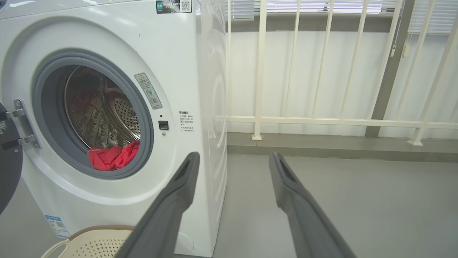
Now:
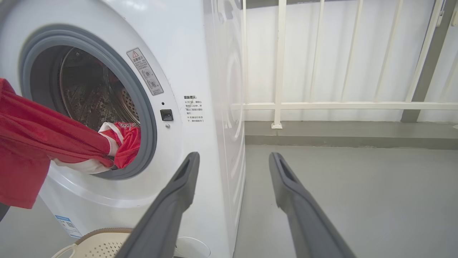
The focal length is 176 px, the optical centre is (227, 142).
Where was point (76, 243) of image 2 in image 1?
[69, 238]
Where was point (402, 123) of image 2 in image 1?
[365, 137]
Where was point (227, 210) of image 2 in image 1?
[209, 206]
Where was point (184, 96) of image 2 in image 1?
[179, 112]
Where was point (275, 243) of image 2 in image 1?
[251, 239]
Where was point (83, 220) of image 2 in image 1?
[74, 219]
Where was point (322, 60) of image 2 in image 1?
[296, 81]
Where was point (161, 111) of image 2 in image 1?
[159, 122]
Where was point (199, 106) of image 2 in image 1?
[191, 120]
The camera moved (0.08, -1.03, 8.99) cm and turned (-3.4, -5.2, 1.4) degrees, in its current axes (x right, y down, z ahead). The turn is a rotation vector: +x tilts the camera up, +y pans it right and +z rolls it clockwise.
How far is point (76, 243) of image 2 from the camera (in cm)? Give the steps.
In image 1: (69, 238)
Lens distortion: too large to triangulate
Estimated depth ≈ 45.6 cm
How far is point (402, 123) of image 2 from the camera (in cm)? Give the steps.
In image 1: (365, 137)
Lens distortion: too large to triangulate
Estimated depth ≈ 113.1 cm
